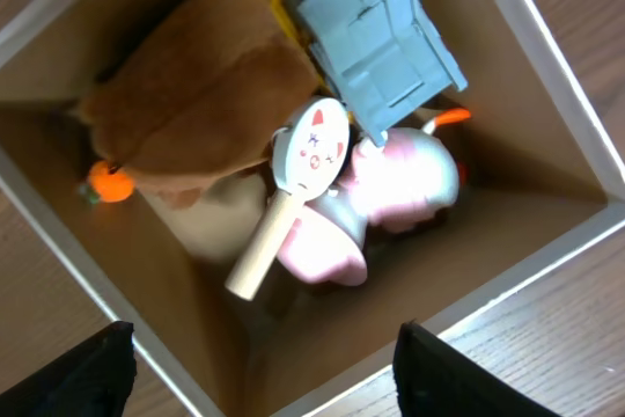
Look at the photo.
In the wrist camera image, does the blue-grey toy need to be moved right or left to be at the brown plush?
left
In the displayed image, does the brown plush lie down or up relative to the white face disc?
up
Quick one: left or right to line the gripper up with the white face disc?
right
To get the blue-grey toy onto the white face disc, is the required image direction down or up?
down
